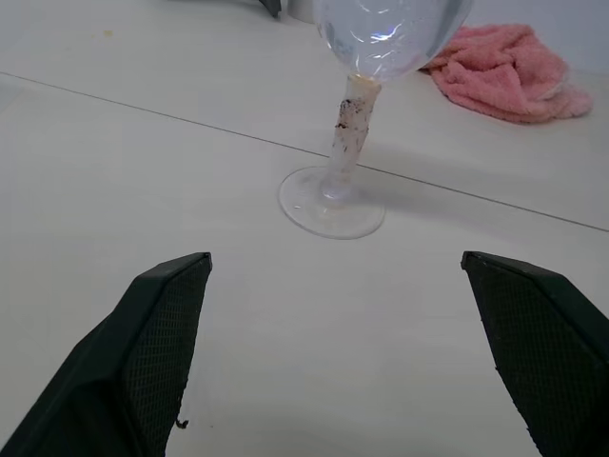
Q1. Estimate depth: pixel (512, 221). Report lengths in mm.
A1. About 279 millimetres

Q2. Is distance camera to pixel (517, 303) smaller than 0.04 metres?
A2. No

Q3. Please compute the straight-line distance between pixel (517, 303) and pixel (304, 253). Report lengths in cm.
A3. About 14.9 centimetres

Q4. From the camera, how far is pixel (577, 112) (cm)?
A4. About 43.4 centimetres

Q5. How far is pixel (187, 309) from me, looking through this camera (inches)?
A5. About 3.3 inches

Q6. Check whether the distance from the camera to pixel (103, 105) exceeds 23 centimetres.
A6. Yes

